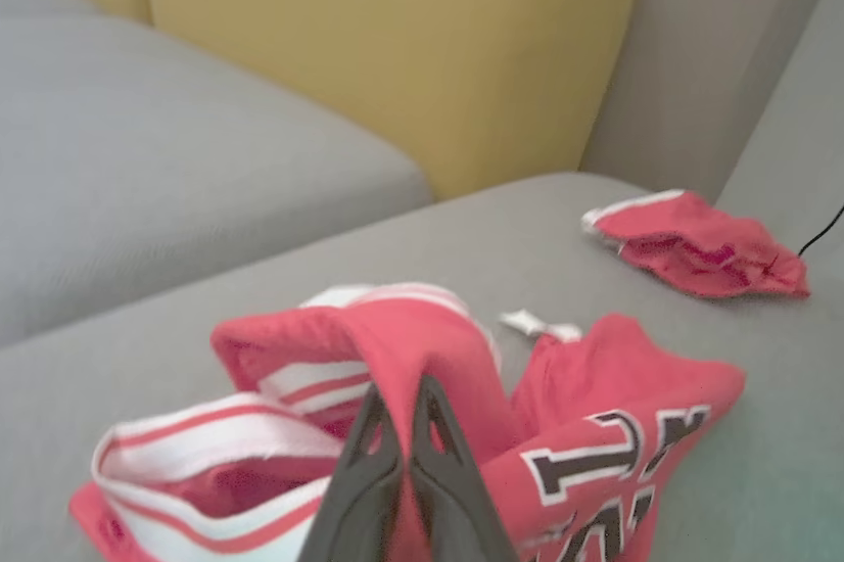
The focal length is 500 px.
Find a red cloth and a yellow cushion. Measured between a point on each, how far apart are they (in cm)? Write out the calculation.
Red cloth: pixel (712, 251), depth ≈ 39.4 cm
Yellow cushion: pixel (453, 52), depth ≈ 65.1 cm
Gap in the image plane ≈ 36.5 cm
Depth gap = 65.1 - 39.4 = 25.7 cm
Total distance = √(gap in the image plane² + depth gap²) = √(36.5² + 25.7²) = 44.6 cm
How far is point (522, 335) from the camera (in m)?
0.347
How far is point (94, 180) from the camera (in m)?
0.506
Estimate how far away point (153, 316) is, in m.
0.341
